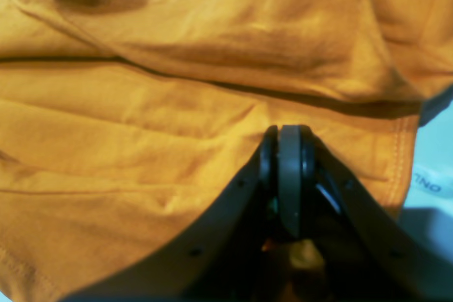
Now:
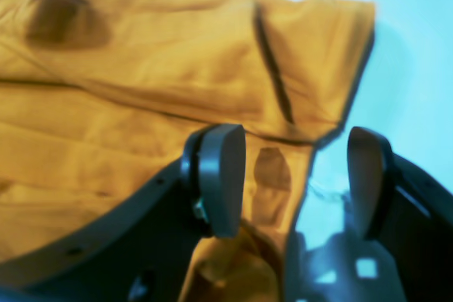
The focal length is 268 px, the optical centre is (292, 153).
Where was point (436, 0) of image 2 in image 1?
out of view
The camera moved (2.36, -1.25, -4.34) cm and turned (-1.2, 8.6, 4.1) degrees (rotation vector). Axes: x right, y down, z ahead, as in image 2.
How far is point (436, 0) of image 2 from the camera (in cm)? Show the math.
In image 1: out of view, so can't triangulate
Depth ≈ 18.2 cm
